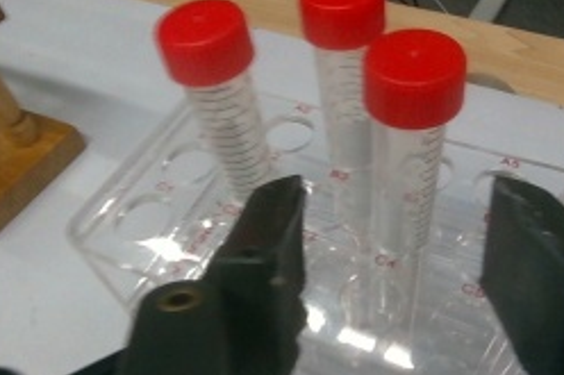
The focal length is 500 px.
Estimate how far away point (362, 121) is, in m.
0.140
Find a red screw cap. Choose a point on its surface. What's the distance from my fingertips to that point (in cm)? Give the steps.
Where the fingertips would meet: at (386, 219), depth ≈ 11.2 cm
Red screw cap: at (417, 62), depth ≈ 9.3 cm
Ahead = object depth − fingertip depth = 9.3 − 11.2 = -1.9 cm
Right of the fingertips ≈ 0.4 cm
Down from the fingertips ≈ -3.1 cm
Straight-line distance = √(ahead² + right² + down²) = √((-1.9)² + 0.4² + (-3.1)²) = 3.7 cm
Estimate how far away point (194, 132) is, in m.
0.168
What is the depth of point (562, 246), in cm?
7.4
